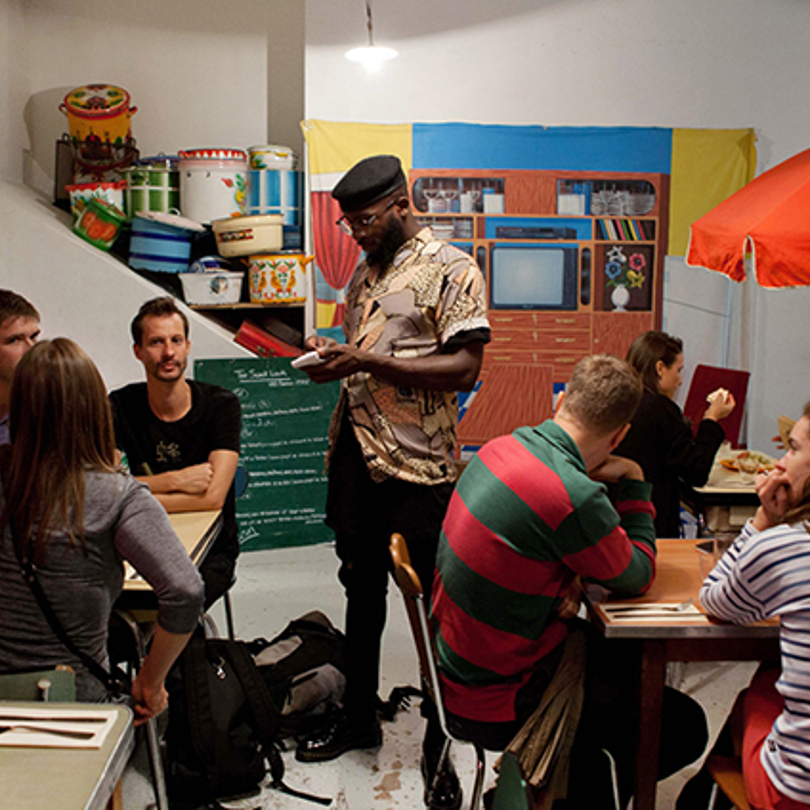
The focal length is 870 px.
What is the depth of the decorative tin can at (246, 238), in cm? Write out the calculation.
Opposite edges: (211, 230), (283, 222)
True size ≈ 40.7 cm
Size in the image = √((283 − 211)² + (230 − 222)²) = 72 px
Distance from the camera = focal length × true size / size in the image = 870 × 40.7 / 72 = 491.8 cm
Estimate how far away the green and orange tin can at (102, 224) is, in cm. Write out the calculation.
Opposite edges: (109, 203), (89, 243)
True size ≈ 25.8 cm
Size in the image = √((109 − 89)² + (243 − 203)²) = 45 px
Distance from the camera = focal length × true size / size in the image = 870 × 25.8 / 45 = 498.8 cm
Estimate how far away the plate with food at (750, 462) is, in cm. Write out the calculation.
Opposite edges: (721, 459), (773, 467)
True size ≈ 22.2 cm
Size in the image = √((773 − 721)² + (467 − 459)²) = 53 px
Distance from the camera = focal length × true size / size in the image = 870 × 22.2 / 53 = 364.4 cm
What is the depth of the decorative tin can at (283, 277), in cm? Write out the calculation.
Opposite edges: (247, 276), (307, 276)
True size ≈ 33.7 cm
Size in the image = 307 − 247 = 60 px
Distance from the camera = focal length × true size / size in the image = 870 × 33.7 / 60 = 488.7 cm
